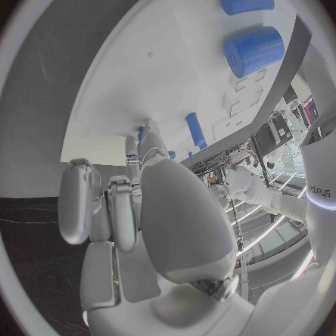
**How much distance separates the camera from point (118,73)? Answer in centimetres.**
6 cm

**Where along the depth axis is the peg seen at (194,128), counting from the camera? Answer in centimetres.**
14 cm

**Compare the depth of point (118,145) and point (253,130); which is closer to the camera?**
point (118,145)

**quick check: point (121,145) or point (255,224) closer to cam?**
point (121,145)

